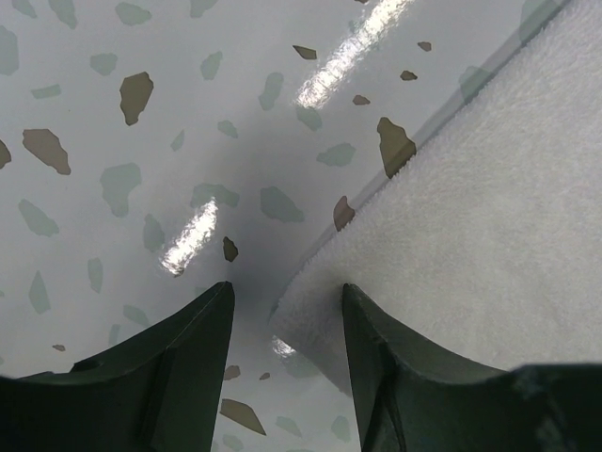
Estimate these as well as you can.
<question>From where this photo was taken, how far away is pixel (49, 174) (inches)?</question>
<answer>5.5</answer>
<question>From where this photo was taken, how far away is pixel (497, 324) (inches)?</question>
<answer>6.3</answer>
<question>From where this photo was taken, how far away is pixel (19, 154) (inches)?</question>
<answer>5.4</answer>
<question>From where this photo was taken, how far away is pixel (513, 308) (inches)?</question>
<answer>6.3</answer>
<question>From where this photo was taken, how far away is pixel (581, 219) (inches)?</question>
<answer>5.9</answer>
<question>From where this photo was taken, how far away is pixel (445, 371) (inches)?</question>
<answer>2.5</answer>
